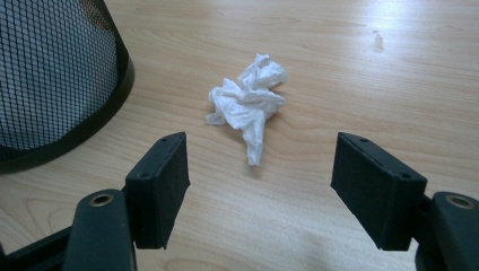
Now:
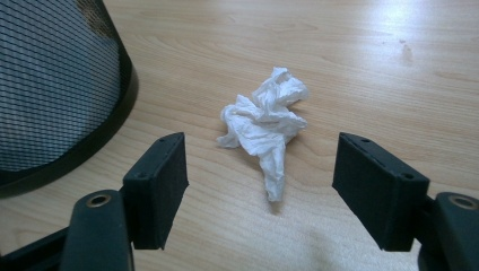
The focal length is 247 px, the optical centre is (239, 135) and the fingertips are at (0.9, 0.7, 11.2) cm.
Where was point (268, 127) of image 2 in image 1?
[252, 106]
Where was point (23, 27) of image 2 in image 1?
[27, 17]
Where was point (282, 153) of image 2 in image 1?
[262, 125]
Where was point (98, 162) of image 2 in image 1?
[98, 140]
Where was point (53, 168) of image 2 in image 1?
[57, 146]
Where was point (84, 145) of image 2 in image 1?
[84, 126]
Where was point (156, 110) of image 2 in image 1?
[151, 95]
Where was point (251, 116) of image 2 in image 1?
[236, 97]
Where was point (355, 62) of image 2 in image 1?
[331, 50]
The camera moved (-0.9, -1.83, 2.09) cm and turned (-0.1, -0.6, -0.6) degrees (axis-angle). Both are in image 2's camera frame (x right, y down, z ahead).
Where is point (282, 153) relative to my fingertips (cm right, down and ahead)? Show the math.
Match in image 1: (262, 125)
Lens distortion: small
With the camera's turn undone = (262, 125) rotated by (0.1, 0.6, 0.6) degrees = (265, 125)
Disparity in y = 125 - 153 = -28 px
Pixels from centre = 125 - 135 = -10 px
Depth = (focal length * move down - pixels from centre * move ahead) / disparity = (247 * (-1.83) - (-10) * 2.09) / (-28) = (-452.01 - (-20.9)) / (-28) = -431.11 / (-28) = 15.4 cm
Right of the camera = (x - centre x) * depth / focal length = (282 - 239) * 15.4 / 247 = 2.7 cm
Down from the camera = (y - centre y) * depth / focal length = (153 - 135) * 15.4 / 247 = 1.1 cm
Offset = (right, down, depth) - fingertips = (2.7, 1.1, 15.4) - (0.9, 0.7, 11.2) = (1.8, 0.4, 4.2) cm
Between the fingers? no
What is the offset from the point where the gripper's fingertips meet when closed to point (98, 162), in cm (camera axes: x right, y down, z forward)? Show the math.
Match in image 1: (98, 140)
Lens distortion: small
With the camera's turn undone = (98, 140) rotated by (0.1, 0.6, 0.6) degrees = (101, 138)
Disparity in y = 138 - 162 = -24 px
Pixels from centre = 138 - 135 = 3 px
Depth = (focal length * move down - pixels from centre * move ahead) / disparity = (247 * (-1.83) - 3 * 2.09) / (-24) = (-452.01 - 6.27) / (-24) = -458.28 / (-24) = 19.1 cm
Right of the camera = (x - centre x) * depth / focal length = (98 - 239) * 19.1 / 247 = -10.9 cm
Down from the camera = (y - centre y) * depth / focal length = (162 - 135) * 19.1 / 247 = 2.1 cm
Offset = (right, down, depth) - fingertips = (-10.9, 2.1, 19.1) - (0.9, 0.7, 11.2) = (-11.8, 1.4, 7.9) cm
Between the fingers? no
